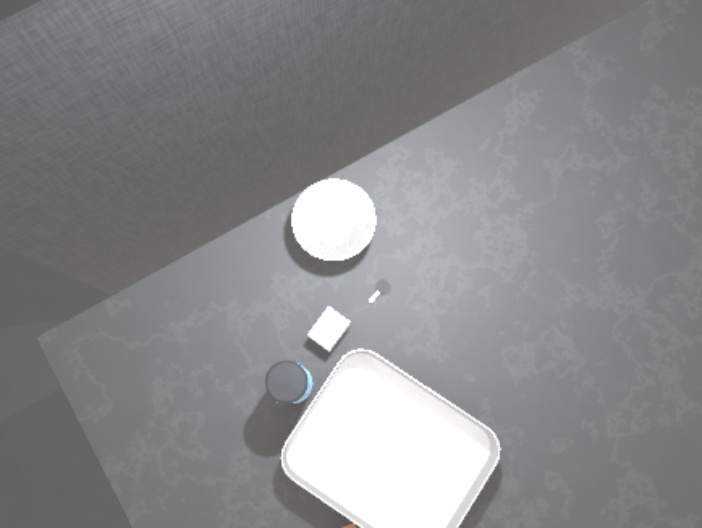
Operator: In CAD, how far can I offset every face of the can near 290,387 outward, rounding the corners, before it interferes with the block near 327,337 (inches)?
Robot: 1.9 inches
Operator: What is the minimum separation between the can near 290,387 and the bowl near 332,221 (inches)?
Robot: 7.0 inches
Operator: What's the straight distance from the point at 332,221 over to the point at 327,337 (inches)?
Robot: 8.5 inches
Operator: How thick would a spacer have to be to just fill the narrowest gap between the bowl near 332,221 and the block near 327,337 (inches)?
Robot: 3.0 inches
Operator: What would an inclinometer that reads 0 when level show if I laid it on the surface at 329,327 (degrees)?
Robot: 0 degrees
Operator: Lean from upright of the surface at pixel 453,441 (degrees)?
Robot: 90 degrees
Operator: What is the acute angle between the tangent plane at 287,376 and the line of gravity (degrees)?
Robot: 90 degrees
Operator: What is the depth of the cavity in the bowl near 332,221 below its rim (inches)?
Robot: 2.2 inches
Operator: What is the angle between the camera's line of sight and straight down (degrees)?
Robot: 13 degrees
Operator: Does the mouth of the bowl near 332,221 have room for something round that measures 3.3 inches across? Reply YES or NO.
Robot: YES
